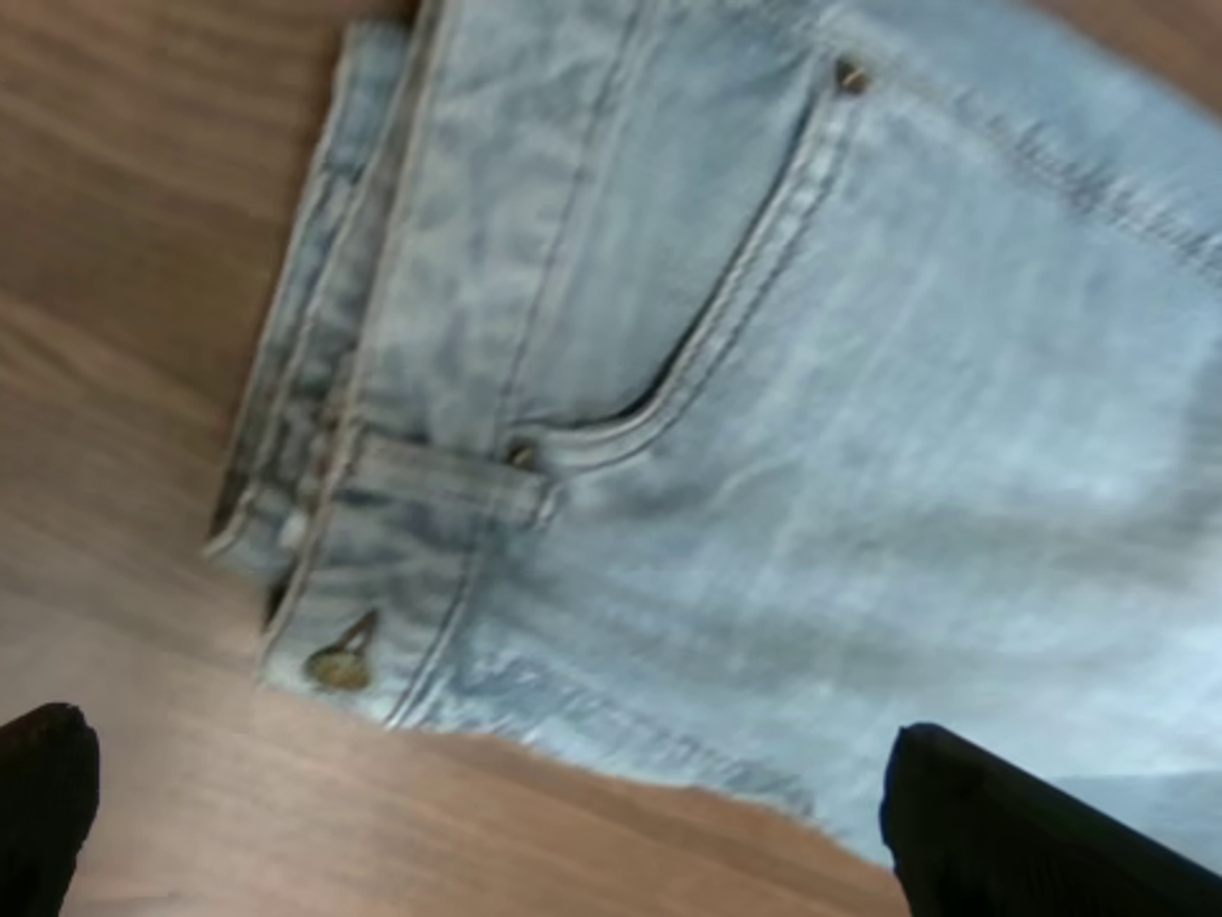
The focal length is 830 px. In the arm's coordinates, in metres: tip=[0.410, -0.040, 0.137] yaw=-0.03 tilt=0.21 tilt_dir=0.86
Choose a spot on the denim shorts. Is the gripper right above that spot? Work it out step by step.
Denim shorts: pixel (775, 424)
Spot straight below the gripper: (426, 434)
Offset right in the image ≈ 0.102 m
Offset up in the image ≈ 0.001 m
Image right, in the arm's axes = (cos(yaw), sin(yaw)) = (cos(-0.03), sin(-0.03)) = (1.000, -0.030)
Image up, in the arm's axes = (-sin(yaw), cos(yaw)) = (0.030, 1.000)
Move = offset right × image right + offset up × image up = 0.102 × (1.000, -0.030) + 0.001 × (0.030, 1.000) = (0.102, -0.002) m
Goal = tip + move = (0.410, -0.040) + (0.102, -0.002) = (0.512, -0.042) m
Length of the move = √(0.102² + (-0.002)²) = 0.102 m
Lined up (within 0.02 m)? 0.102 ≥ 0.02, so no
